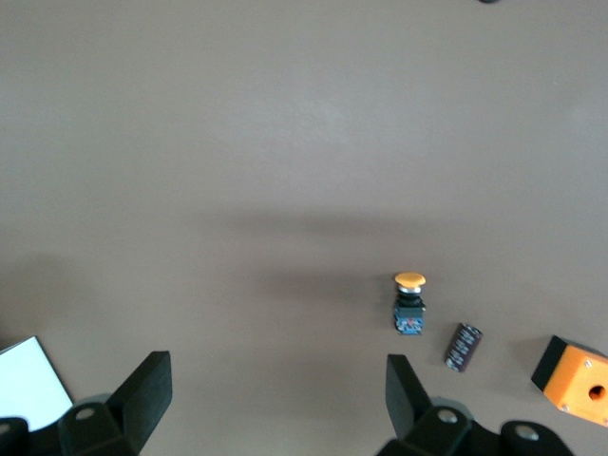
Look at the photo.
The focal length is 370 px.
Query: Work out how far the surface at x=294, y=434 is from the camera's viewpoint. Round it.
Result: Roughly 56 centimeters from the viewpoint.
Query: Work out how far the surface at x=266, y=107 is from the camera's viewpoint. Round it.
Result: Roughly 48 centimeters from the viewpoint.
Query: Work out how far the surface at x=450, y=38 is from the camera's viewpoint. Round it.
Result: Roughly 46 centimeters from the viewpoint.
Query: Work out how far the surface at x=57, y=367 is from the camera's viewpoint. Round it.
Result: Roughly 56 centimeters from the viewpoint.
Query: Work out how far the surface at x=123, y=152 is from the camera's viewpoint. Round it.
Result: Roughly 50 centimeters from the viewpoint.
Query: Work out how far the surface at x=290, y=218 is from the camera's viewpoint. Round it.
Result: Roughly 50 centimeters from the viewpoint.
